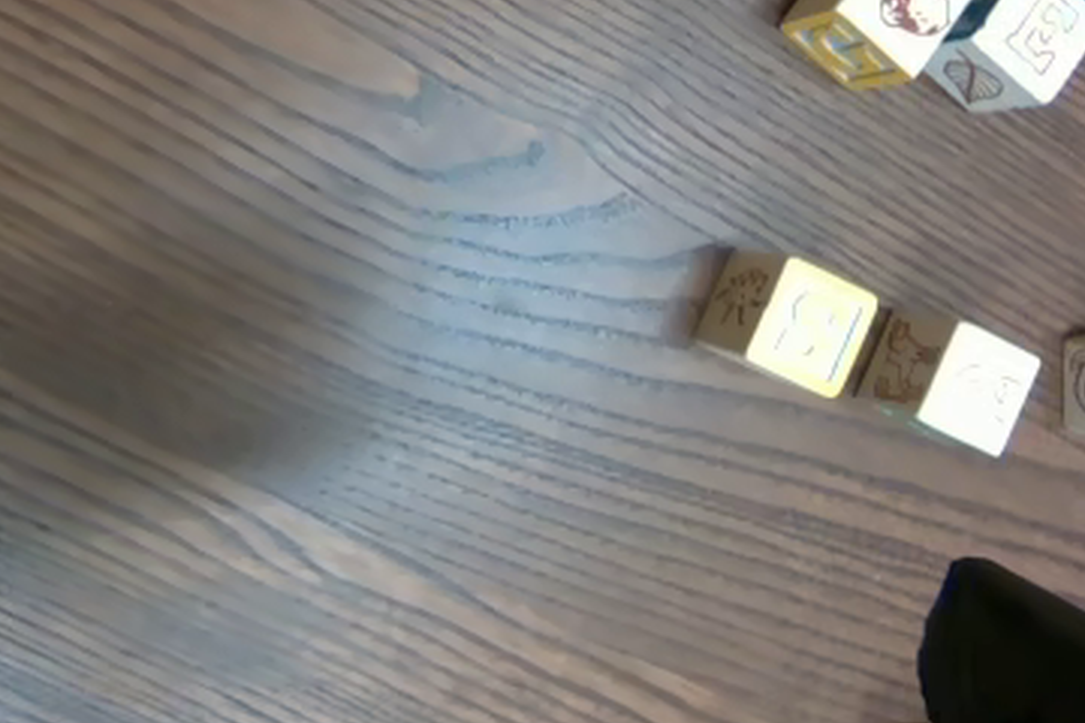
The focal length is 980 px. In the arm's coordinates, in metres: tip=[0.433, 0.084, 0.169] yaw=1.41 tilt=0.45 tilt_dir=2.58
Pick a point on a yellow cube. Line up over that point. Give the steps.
Yellow cube: pixel (797, 320)
Spot straight below the gripper: (281, 363)
Error right in the image ≈ 0.135 m
Error up in the image ≈ 0.014 m
Image right, in the arm's axes = (cos(yaw), sin(yaw)) = (cos(1.41), sin(1.41)) = (0.160, 0.987)
Image up, in the arm's axes = (-sin(yaw), cos(yaw)) = (-0.987, 0.160)
Move = error right · image right + error up · image up = 0.135 · (0.160, 0.987) + 0.014 · (-0.987, 0.160) = (0.008, 0.135) m
Target = tip + move = (0.433, 0.084) + (0.008, 0.135) = (0.441, 0.219) m
Distance to move = √(0.008² + 0.135²) = 0.135 m
Lined up already (within 0.02 m)? 0.135 ≥ 0.02, so no
